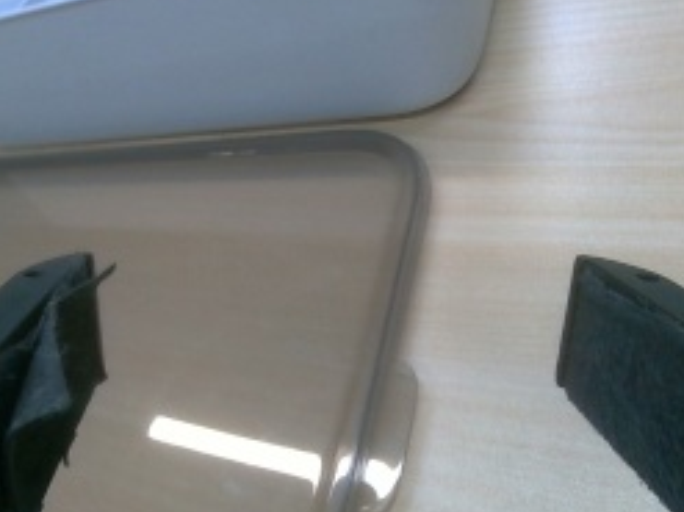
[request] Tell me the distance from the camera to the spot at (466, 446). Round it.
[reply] I'd estimate 16 centimeters.
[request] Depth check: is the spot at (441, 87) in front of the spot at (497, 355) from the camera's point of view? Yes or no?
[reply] no
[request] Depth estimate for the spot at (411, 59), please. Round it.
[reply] I'd say 22 centimeters.
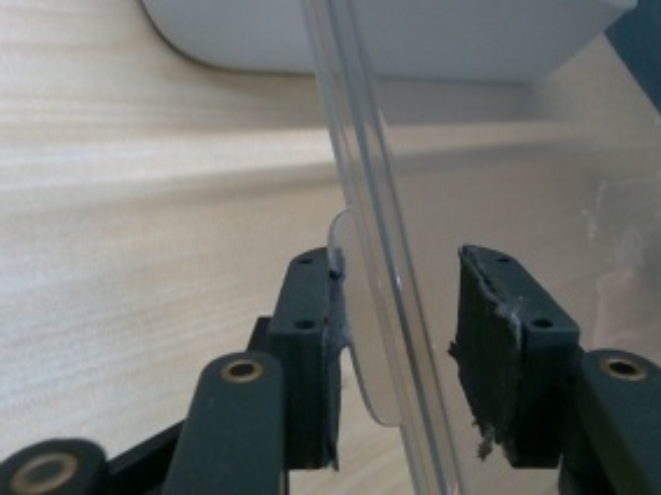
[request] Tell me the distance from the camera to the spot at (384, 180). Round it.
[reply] I'd estimate 10 centimeters.
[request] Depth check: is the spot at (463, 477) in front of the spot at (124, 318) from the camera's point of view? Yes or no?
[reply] yes
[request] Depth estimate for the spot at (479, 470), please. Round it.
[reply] I'd say 10 centimeters.
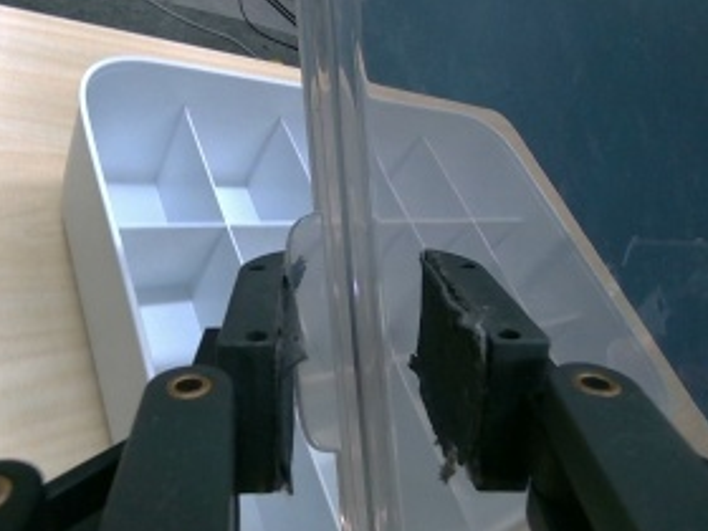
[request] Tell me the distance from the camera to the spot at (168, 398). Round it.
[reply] I'd estimate 7 centimeters.
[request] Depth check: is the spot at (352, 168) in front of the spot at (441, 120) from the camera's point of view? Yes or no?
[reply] yes
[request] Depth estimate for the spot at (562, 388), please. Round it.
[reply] I'd say 7 centimeters.
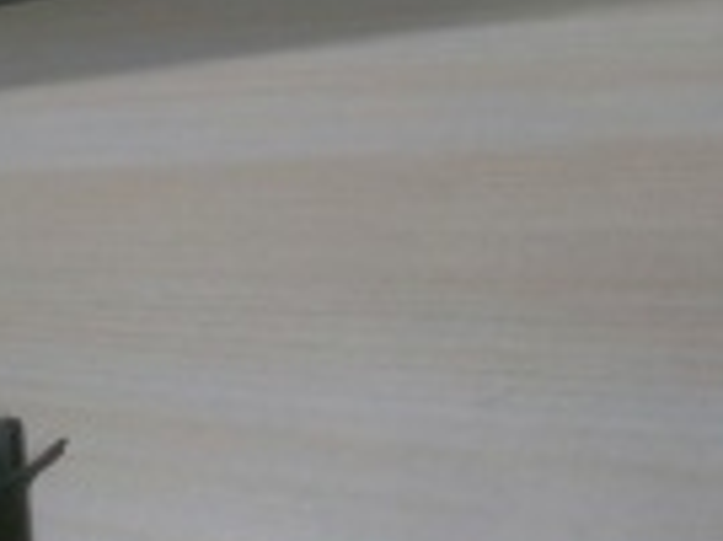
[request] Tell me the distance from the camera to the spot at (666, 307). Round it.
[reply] I'd estimate 16 centimeters.
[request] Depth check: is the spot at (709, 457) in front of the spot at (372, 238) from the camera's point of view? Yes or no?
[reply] yes
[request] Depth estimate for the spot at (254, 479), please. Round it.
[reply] I'd say 18 centimeters.
